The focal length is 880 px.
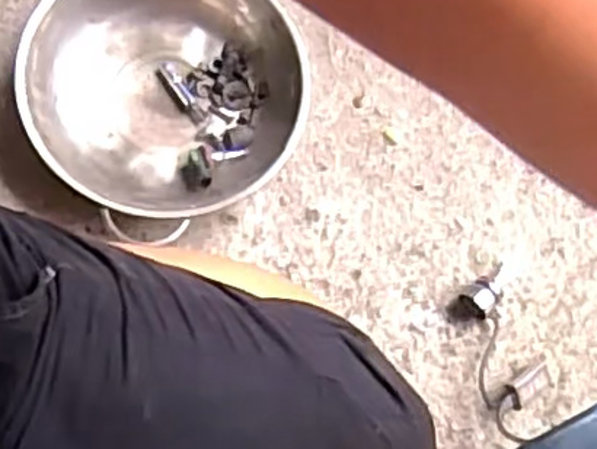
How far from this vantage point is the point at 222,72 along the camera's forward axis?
0.884 metres

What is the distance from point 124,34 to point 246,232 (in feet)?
0.763

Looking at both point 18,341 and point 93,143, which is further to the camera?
point 93,143

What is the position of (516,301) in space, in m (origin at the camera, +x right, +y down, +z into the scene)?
(0.218, 0.076, 0.873)

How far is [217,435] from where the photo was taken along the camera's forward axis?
1.680 feet

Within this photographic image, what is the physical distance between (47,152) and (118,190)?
0.071 m

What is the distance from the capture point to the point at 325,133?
0.892m

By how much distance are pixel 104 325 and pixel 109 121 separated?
0.381 metres

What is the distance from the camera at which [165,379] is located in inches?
20.23

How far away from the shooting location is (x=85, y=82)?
0.854m

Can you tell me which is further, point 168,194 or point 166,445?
point 168,194

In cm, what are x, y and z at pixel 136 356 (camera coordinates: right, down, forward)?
(-9.4, 7.6, 51.5)

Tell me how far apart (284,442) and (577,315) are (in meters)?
0.464

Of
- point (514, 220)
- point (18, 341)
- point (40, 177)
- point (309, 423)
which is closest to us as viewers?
point (18, 341)

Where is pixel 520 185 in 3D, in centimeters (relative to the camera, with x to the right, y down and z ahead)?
(22.9, -4.0, 89.6)

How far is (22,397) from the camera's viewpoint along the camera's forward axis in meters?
0.471

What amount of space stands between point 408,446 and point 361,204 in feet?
1.035

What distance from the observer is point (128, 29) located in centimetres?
87.1

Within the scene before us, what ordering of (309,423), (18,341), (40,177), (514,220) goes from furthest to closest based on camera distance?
(514,220) → (40,177) → (309,423) → (18,341)

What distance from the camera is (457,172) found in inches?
35.01

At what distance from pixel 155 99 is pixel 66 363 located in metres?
0.432

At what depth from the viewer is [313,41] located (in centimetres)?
91.6

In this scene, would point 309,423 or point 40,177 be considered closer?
point 309,423
